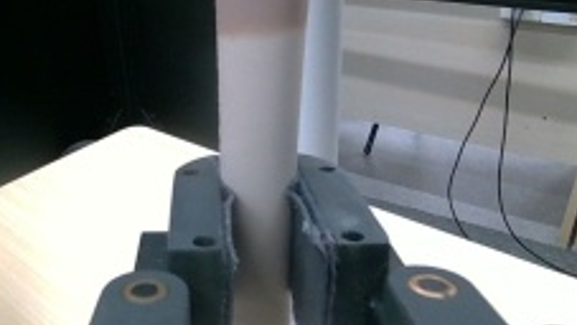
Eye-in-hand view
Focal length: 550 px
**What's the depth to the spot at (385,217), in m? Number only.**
0.56

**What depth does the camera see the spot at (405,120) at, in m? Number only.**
1.71

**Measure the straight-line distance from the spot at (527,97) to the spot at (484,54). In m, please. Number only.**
0.15

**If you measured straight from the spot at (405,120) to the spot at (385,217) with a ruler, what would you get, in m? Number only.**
1.19

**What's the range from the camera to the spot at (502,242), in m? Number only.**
1.65

